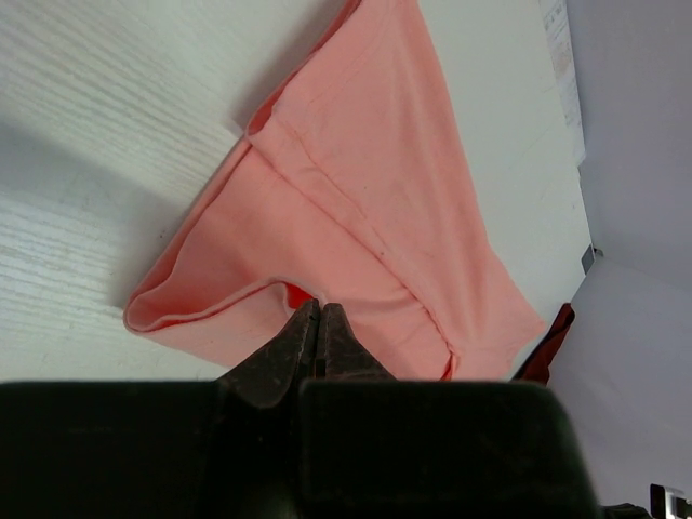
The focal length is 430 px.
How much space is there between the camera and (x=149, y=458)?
0.031 metres

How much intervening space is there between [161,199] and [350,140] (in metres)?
0.115

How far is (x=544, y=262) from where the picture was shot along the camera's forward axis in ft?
2.011

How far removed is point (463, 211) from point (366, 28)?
194mm

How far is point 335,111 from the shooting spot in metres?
0.234

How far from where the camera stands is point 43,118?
0.151 meters

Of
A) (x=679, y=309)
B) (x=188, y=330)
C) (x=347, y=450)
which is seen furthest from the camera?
(x=679, y=309)

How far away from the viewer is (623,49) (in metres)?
0.380

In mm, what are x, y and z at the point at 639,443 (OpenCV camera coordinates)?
(561, 335, 781)

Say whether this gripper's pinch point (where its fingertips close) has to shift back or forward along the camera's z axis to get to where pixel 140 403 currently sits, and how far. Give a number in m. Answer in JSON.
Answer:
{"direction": "back", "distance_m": 0.116}

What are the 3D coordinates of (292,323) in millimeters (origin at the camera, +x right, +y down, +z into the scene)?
(-13, 17, 117)

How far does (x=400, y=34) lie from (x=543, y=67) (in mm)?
196

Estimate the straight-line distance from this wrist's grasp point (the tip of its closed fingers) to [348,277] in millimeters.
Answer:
158

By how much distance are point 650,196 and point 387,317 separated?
0.459 meters

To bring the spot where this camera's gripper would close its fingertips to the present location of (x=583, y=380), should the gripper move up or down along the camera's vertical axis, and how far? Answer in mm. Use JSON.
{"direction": "down", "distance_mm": 220}

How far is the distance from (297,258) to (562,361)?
0.821 m

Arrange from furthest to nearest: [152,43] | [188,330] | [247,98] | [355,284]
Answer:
[355,284] > [188,330] > [247,98] > [152,43]

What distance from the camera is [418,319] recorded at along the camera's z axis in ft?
1.354

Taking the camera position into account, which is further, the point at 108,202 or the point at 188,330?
the point at 188,330

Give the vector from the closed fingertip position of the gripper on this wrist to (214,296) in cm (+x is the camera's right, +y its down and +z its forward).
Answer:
(-6.1, 0.1, 8.0)

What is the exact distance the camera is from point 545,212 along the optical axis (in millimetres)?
529

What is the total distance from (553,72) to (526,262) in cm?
24.8

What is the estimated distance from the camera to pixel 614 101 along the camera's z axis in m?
0.448

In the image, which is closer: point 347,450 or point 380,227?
point 347,450

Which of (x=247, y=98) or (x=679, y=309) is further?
(x=679, y=309)

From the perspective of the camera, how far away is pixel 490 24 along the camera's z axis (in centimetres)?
29.6

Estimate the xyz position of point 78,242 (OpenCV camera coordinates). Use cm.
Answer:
(-10.9, -0.9, 17.7)
